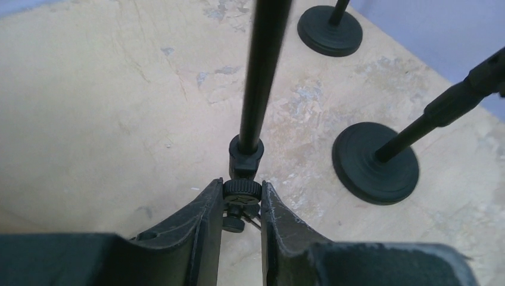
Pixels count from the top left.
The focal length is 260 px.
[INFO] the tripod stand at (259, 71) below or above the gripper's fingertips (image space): above
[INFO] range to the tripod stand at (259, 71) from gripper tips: 3.2 inches
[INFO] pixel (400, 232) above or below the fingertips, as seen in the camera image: below
